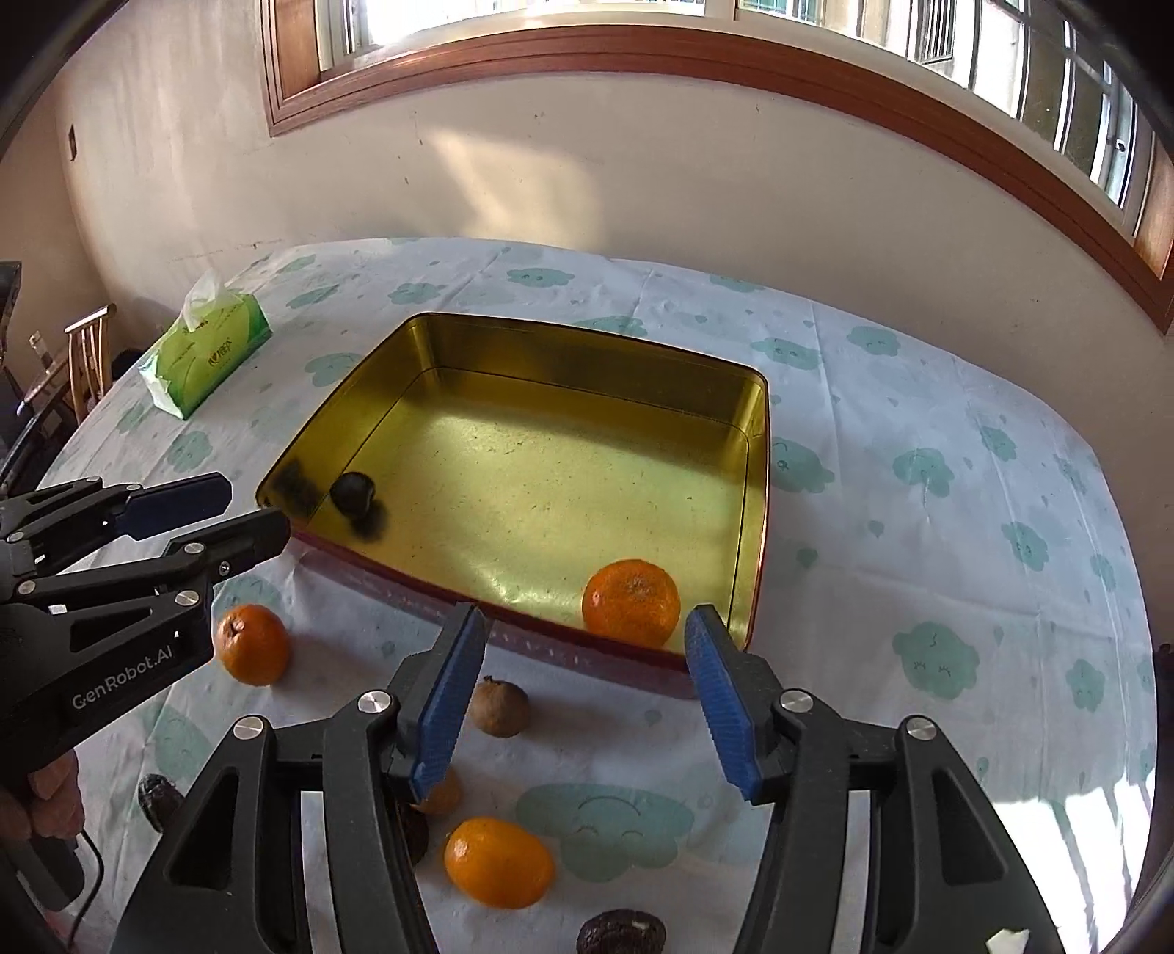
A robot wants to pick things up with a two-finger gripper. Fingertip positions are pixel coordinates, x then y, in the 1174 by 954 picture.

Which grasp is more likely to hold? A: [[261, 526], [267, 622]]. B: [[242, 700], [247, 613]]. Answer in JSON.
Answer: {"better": "B", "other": "finger_hits_object"}

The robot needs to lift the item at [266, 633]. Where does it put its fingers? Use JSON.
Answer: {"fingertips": [[240, 704], [288, 600]]}

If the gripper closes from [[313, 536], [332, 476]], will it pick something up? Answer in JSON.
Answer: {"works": false, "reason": "misses"}

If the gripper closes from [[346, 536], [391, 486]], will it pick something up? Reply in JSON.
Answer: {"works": true}

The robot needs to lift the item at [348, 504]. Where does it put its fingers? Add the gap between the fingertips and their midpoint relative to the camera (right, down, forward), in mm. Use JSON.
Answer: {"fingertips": [[339, 538], [384, 477]], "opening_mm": 46, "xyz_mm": [-124, 5, 231]}

